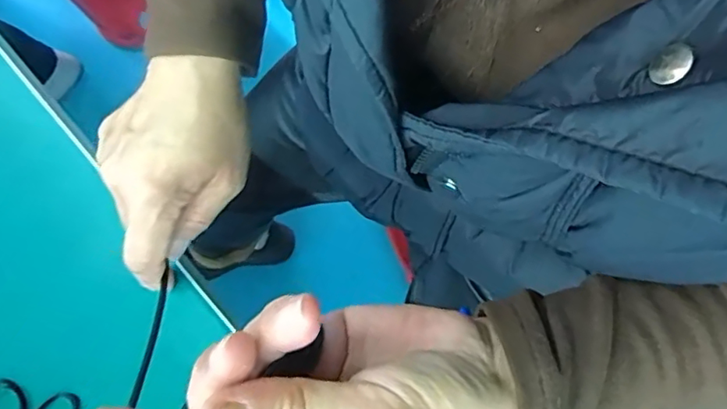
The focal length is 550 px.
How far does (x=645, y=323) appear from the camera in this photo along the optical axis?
227 millimetres

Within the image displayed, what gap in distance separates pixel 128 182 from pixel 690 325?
0.278 metres

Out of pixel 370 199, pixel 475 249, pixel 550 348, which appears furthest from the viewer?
pixel 370 199

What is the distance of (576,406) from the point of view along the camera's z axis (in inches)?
8.08

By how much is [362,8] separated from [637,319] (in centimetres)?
17.1

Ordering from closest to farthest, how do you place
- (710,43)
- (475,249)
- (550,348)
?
1. (710,43)
2. (550,348)
3. (475,249)

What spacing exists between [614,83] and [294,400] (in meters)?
0.132

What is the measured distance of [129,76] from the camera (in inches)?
48.25

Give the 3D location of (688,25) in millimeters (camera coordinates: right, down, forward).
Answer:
(75, -41, 116)

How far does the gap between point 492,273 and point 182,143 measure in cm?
23.1

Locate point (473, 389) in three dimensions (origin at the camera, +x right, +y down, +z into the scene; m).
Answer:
(0.039, 0.063, 0.192)

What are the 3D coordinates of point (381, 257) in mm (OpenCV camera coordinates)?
(38, 94, 1016)

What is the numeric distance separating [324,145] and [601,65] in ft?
1.108

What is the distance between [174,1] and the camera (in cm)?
29.7

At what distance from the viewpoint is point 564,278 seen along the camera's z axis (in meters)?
0.367

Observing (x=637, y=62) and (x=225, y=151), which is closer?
(x=637, y=62)

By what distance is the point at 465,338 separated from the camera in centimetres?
21.3

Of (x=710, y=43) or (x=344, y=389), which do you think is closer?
(x=710, y=43)

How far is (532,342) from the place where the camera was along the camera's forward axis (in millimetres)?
214

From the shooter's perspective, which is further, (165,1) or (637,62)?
(165,1)

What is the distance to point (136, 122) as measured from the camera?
0.304 meters

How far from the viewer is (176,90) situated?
29.8 centimetres

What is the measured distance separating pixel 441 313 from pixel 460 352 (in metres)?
0.019
